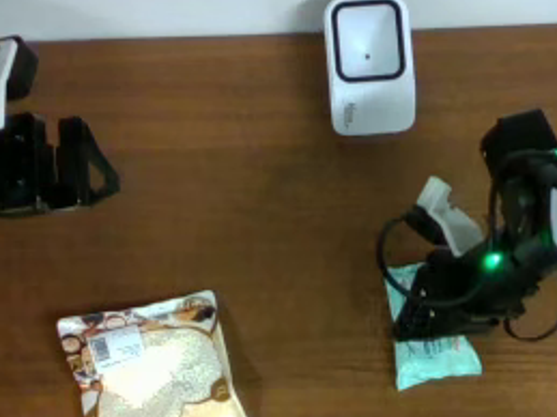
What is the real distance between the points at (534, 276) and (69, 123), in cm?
37.8
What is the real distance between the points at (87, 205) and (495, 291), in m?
0.33
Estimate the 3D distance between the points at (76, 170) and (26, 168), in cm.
3.3
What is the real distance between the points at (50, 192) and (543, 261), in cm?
38.0
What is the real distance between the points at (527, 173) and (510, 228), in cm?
8.4
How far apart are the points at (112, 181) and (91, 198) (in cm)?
6.2
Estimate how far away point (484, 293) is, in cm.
82.2
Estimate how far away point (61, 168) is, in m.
0.70
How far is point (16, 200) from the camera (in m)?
0.68
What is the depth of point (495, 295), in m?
0.82
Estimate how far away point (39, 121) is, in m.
0.69
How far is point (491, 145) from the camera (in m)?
0.82
